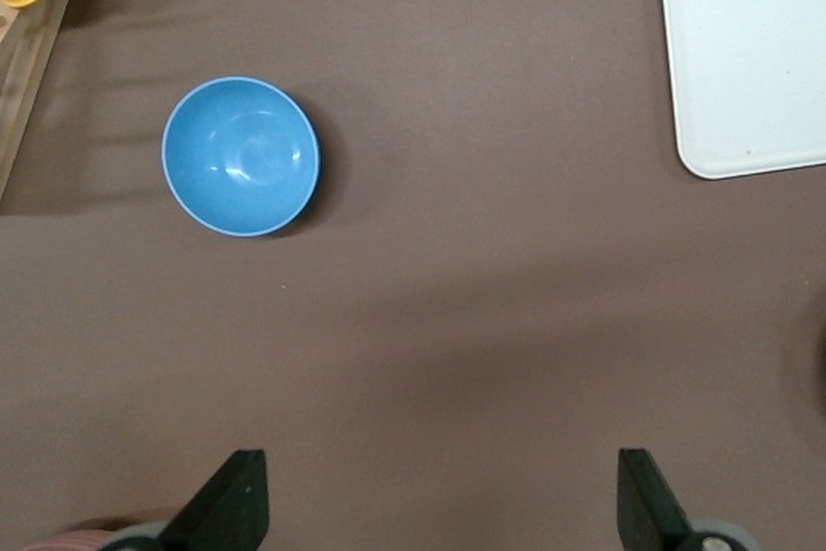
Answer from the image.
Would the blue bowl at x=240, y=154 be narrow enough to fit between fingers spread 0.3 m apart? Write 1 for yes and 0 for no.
1
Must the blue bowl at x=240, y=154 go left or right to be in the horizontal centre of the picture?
right
